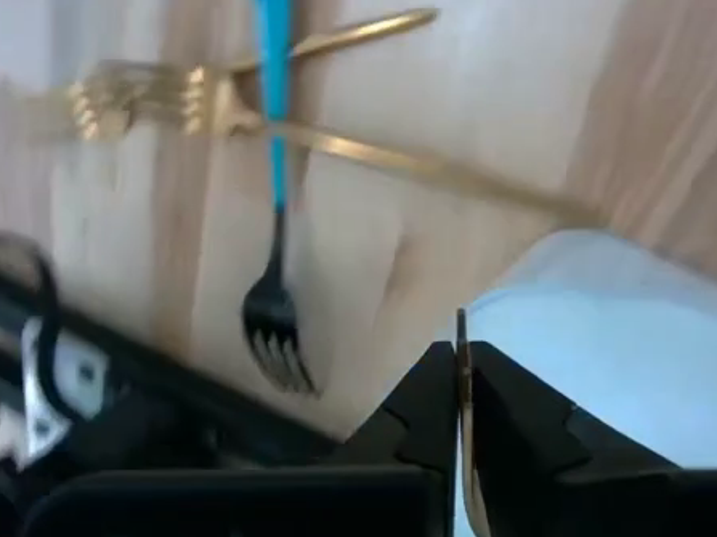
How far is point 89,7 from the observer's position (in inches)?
8.89

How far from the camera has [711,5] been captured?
0.135 meters

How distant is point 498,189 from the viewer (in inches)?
6.97

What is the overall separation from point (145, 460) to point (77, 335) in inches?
3.45

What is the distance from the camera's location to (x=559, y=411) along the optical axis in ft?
0.230

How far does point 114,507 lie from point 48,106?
0.265 meters

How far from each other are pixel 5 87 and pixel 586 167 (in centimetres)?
26.2

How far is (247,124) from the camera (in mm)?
210

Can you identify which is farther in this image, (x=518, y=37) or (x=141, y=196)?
(x=141, y=196)

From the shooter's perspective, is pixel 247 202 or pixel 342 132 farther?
pixel 247 202

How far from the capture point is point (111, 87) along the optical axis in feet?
0.767

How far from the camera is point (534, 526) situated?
0.201ft

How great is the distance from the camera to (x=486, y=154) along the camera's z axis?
0.175 m

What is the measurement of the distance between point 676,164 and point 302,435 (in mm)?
189

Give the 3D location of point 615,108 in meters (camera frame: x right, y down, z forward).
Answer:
(0.079, -0.050, 0.153)

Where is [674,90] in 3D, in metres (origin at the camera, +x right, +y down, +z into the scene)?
(0.094, -0.053, 0.145)

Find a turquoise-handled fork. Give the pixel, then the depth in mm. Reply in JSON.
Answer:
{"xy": [271, 311], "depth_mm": 216}

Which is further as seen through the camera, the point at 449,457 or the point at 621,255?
the point at 621,255
